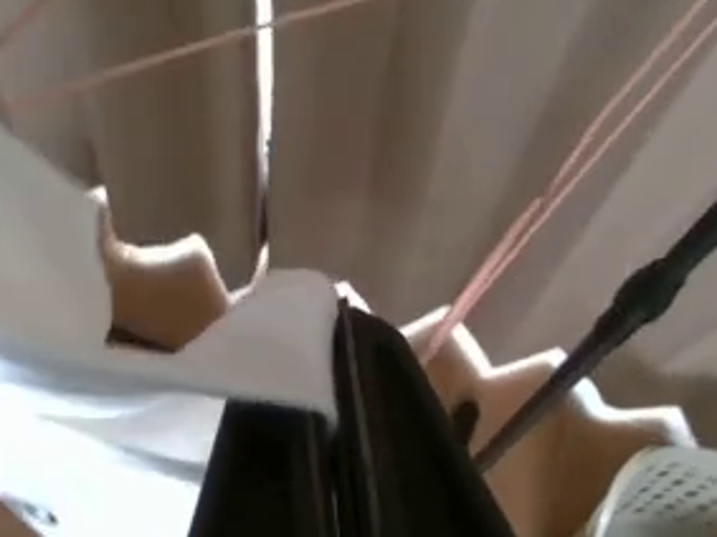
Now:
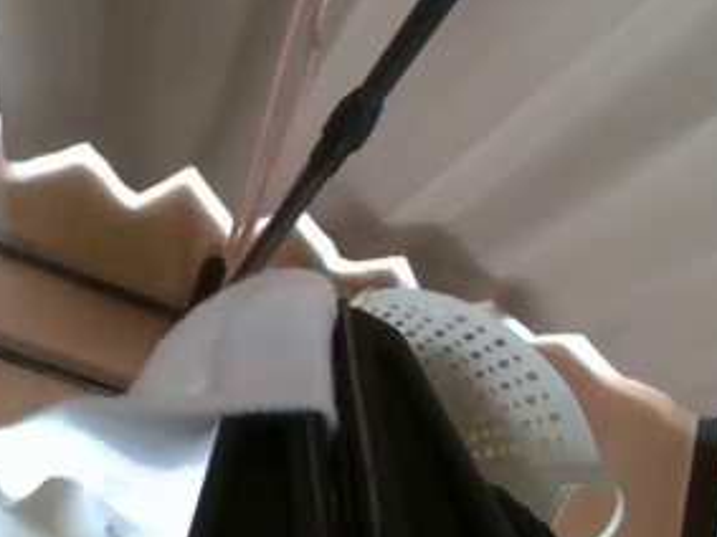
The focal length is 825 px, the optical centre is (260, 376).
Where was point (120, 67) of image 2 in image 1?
[383, 220]
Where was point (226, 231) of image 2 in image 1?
[482, 374]
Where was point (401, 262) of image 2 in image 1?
[675, 412]
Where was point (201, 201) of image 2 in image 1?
[460, 347]
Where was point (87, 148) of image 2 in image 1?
[344, 292]
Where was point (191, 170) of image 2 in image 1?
[452, 318]
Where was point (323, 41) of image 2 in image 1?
[598, 194]
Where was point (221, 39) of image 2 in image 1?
[487, 192]
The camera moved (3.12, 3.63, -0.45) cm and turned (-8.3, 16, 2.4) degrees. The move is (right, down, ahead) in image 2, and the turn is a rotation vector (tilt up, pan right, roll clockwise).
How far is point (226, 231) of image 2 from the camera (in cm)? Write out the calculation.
In image 1: (482, 374)
Lens distortion: small
With the camera's turn undone = (482, 374) rotated by (8.3, -16, -2.4) degrees = (245, 251)
Shift in y = 251 - 231 = 20 px
Pixels from centre = 251 - 376 = -125 px
Depth = (focal length * move down - pixels from centre * move ahead) / shift = (825 * 3.63 - (-125) * (-0.45)) / 20 = (2994.75 - 56.25) / 20 = 2938.5 / 20 = 146.9 cm
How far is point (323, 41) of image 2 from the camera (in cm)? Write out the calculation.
In image 1: (598, 194)
Lens distortion: small
With the camera's turn undone = (598, 194) rotated by (8.3, -16, -2.4) degrees = (349, 72)
Shift in y = 72 - 41 = 31 px
Pixels from centre = 72 - 376 = -304 px
Depth = (focal length * move down - pixels from centre * move ahead) / shift = (825 * 3.63 - (-304) * (-0.45)) / 31 = (2994.75 - 136.8) / 31 = 2857.95 / 31 = 92.2 cm
